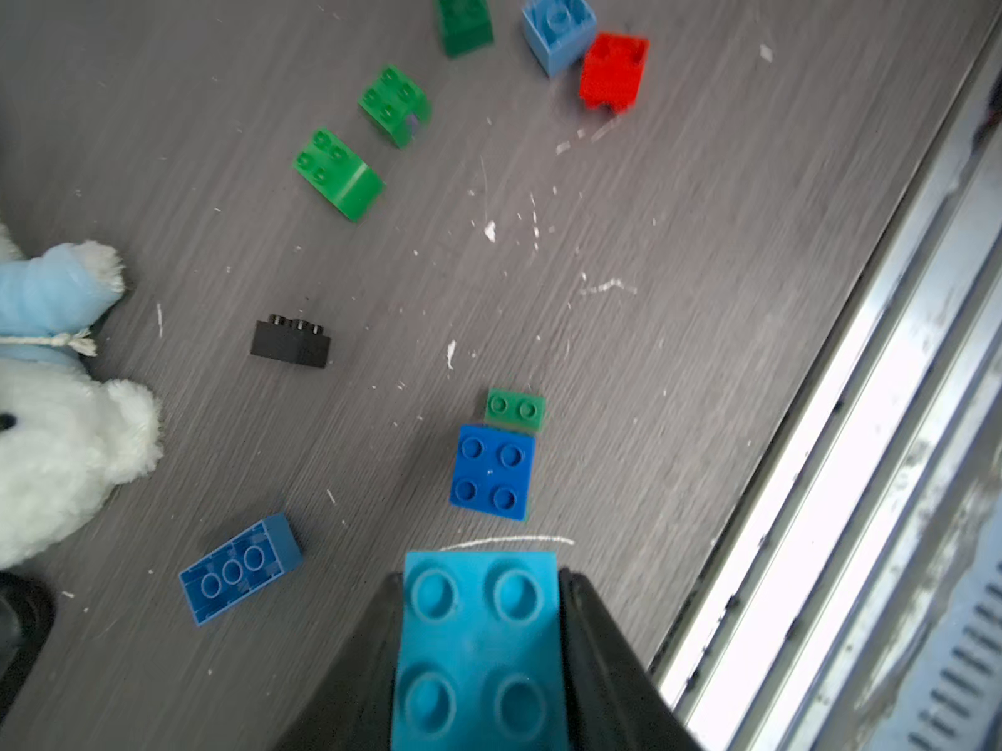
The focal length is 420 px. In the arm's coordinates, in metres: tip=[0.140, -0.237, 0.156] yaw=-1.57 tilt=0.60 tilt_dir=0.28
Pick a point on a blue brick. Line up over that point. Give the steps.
Blue brick: at (477, 689)
Going straight down, the gripper lands at: (478, 599)
Gap right in the picture ≈ 0.004 m
Gap up in the picture ≈ -0.005 m
Picture right, in the arm's axes = (cos(yaw), sin(yaw)) = (cos(-1.57), sin(-1.57)) = (0.001, -1.000)
Picture up, in the arm's axes = (-sin(yaw), cos(yaw)) = (1.000, 0.001)
Move = gap right * picture right + gap up * picture up = 0.004 * (0.001, -1.000) + (-0.005) * (1.000, 0.001) = (-0.005, -0.004) m
New position = tip + move = (0.140, -0.237) + (-0.005, -0.004) = (0.135, -0.241) m
Distance to move = sqrt((-0.005)^2 + (-0.004)^2) = 0.006 m
Lined up before moving (within 0.02 m)? 0.006 < 0.02, so yes
